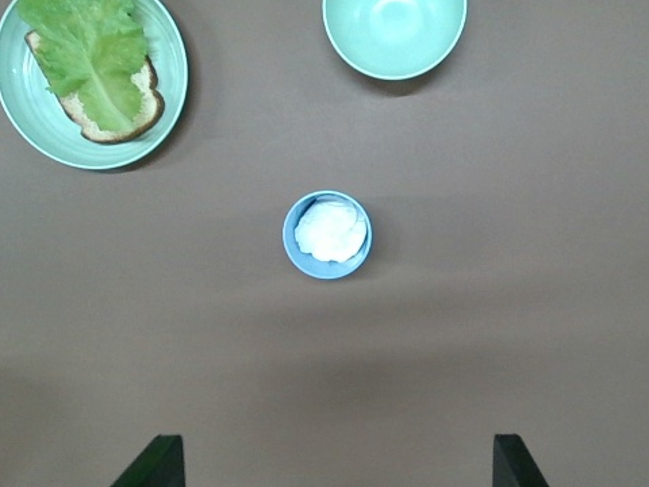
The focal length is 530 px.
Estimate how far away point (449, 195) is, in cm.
55.8
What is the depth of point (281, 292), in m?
0.577
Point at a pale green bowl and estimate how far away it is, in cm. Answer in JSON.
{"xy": [394, 2], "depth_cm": 52.4}
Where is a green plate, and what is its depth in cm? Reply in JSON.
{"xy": [34, 110], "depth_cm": 54.7}
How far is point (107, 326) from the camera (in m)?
0.587
